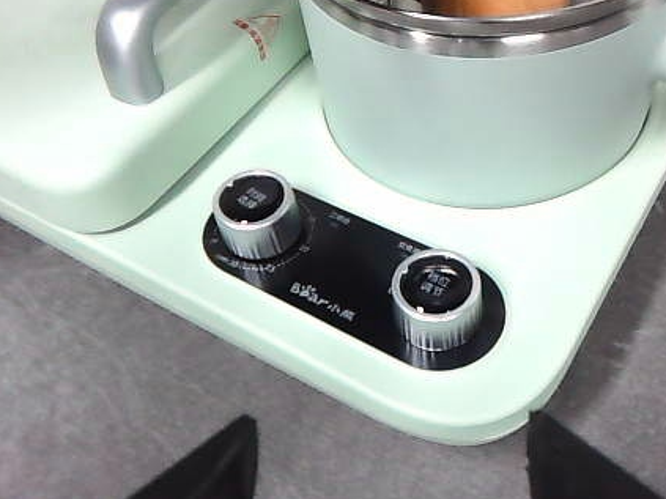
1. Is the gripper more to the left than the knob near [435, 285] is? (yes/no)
yes
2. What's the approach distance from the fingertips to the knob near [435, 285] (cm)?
13.5cm
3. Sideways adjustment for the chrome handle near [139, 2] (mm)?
101mm to the left
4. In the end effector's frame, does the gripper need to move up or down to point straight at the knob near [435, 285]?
down
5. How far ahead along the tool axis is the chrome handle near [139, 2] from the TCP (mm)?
204mm
